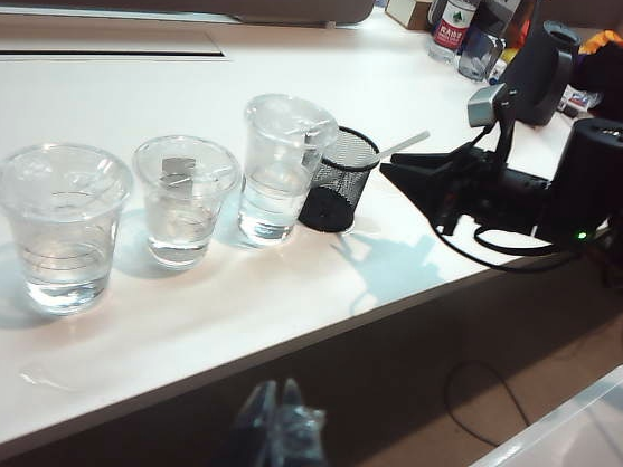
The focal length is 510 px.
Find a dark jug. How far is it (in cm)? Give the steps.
Location: (540, 69)
Edges: (513, 58), (566, 85)
Size in pixels = sqrt((566 - 513)^2 + (85 - 58)^2) = 59 px
Real size ≈ 12.4 cm
Depth = focal length * real size / size in pixels = 510 * 12.4 / 59 = 107.2 cm
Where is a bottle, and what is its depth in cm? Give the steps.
Location: (464, 0)
Edges: (448, 1), (473, 12)
Size in pixels = sqrt((473 - 448)^2 + (12 - 1)^2) = 27 px
Real size ≈ 6.4 cm
Depth = focal length * real size / size in pixels = 510 * 6.4 / 27 = 120.9 cm
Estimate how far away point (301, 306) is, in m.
0.518
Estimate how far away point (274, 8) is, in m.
1.075
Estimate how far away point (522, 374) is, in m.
1.536
